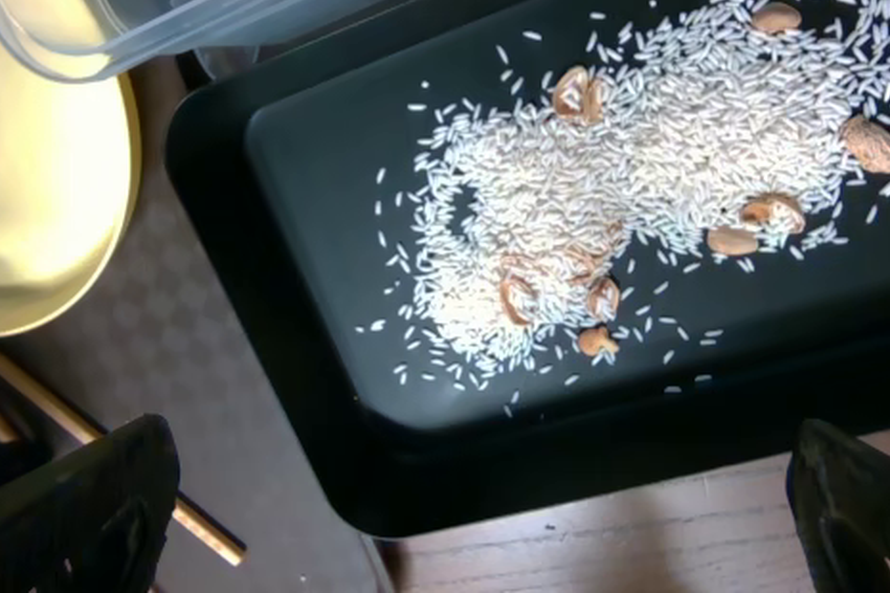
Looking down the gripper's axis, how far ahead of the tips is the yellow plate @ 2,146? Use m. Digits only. 0.182
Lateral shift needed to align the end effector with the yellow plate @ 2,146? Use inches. left 8.0
